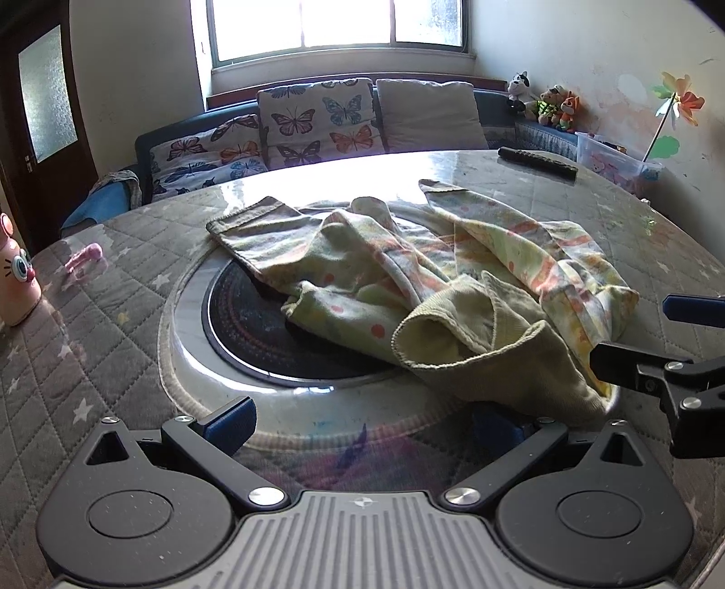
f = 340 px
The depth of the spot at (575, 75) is 131.5 centimeters.
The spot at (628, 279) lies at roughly 28.0 centimeters from the camera.
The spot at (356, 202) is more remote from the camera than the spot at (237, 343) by 6.8 centimeters.
